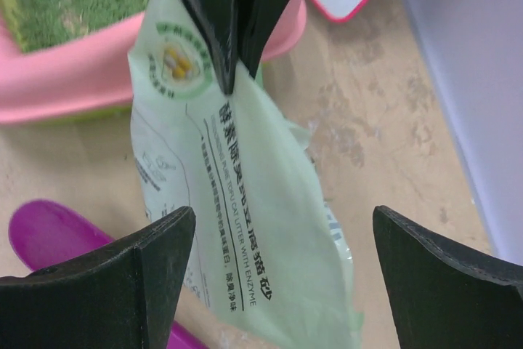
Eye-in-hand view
fingertips → the bag located at (223, 161): 5.8 cm.
the magenta scoop located at (54, 235) offset from the fingertips along pointing direction: 4.8 cm.
the magenta scoop located at (54, 235) horizontal side vs hand: Left.
